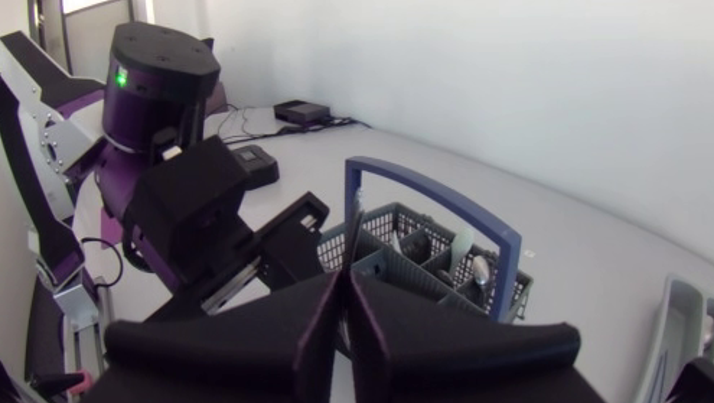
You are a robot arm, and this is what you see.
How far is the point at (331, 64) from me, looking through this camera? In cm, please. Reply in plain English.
From where the picture was taken, the point at (331, 64) is about 116.0cm away.
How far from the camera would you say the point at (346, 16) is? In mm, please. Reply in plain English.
The distance between the lens and the point at (346, 16) is 999mm.
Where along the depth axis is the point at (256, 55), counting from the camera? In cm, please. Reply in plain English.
The point at (256, 55) has a depth from the camera of 160.0cm.
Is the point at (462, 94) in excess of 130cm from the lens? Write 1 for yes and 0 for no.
0
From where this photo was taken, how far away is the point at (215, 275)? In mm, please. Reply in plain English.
The distance between the lens and the point at (215, 275) is 148mm.
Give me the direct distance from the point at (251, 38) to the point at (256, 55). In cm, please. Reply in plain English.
In the real scene, the point at (251, 38) and the point at (256, 55) are separated by 10.7cm, point to point.
